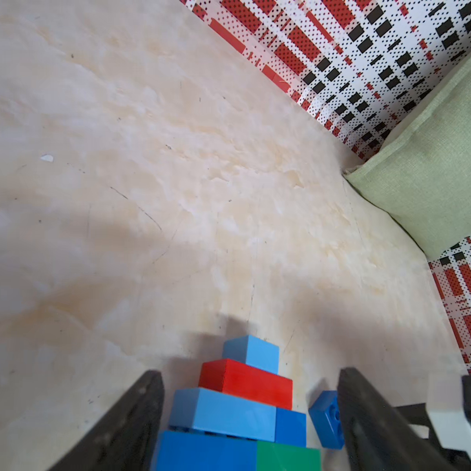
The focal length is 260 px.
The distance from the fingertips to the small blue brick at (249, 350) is 0.099m.
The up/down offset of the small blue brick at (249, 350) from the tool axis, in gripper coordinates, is 0.068m down.
